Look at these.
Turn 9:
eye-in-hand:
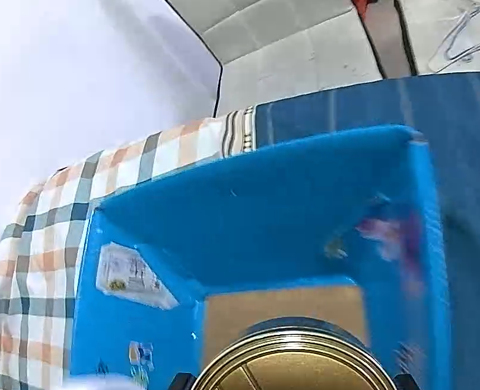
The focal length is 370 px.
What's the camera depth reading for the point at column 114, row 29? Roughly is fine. 88 cm
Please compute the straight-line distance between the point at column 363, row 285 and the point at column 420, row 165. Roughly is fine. 12 cm
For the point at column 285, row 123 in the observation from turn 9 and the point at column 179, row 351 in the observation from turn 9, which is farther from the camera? the point at column 285, row 123 in the observation from turn 9
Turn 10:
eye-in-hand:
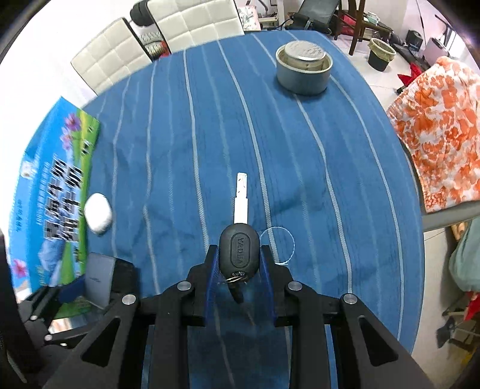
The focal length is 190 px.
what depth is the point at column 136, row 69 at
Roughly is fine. 69 cm
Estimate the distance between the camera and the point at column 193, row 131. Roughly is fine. 20 cm
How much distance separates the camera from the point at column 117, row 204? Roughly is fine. 21 cm
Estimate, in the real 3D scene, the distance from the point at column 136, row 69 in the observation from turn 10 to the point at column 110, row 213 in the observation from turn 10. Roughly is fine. 96 cm
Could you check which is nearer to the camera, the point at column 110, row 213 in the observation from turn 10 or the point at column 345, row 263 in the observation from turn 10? the point at column 345, row 263 in the observation from turn 10
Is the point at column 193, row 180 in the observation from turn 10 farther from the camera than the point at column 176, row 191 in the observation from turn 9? no
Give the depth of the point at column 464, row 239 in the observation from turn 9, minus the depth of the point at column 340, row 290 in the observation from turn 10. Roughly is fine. 8 cm
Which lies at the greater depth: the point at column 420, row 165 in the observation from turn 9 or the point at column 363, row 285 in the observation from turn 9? the point at column 363, row 285 in the observation from turn 9
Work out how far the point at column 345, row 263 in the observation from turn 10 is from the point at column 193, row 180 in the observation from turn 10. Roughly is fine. 18 cm
